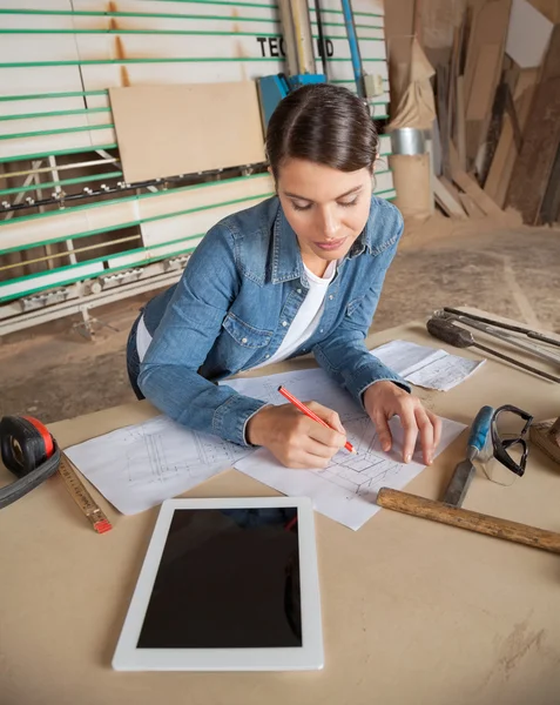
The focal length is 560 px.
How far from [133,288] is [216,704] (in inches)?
133

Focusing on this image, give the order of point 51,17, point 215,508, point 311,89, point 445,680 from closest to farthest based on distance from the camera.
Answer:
point 445,680 → point 215,508 → point 311,89 → point 51,17

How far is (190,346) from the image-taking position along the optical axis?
3.78 ft

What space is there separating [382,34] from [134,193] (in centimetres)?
294

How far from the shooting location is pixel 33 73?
3.11m

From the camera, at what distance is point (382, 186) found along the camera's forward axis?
5.34 meters

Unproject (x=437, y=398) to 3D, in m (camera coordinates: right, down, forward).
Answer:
(0.32, 0.09, 1.14)

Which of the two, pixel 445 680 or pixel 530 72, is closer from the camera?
pixel 445 680

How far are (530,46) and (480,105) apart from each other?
2.23 feet

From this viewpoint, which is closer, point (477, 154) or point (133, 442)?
point (133, 442)

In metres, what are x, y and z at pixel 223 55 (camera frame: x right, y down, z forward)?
(-0.39, -2.07, 3.93)

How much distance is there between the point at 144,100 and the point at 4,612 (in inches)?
136

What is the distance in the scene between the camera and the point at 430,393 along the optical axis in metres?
1.16

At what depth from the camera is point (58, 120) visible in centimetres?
325

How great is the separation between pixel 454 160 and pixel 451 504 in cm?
597

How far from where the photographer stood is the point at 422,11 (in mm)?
5645

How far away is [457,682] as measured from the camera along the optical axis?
58cm

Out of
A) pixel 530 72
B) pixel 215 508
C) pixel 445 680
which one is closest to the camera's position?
pixel 445 680

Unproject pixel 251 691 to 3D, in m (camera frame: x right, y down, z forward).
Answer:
(-0.03, 0.35, 0.58)

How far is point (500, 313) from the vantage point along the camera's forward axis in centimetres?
353

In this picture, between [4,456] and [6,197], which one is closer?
[4,456]

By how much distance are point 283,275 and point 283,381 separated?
23 centimetres

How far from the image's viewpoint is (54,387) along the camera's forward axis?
2.96 meters
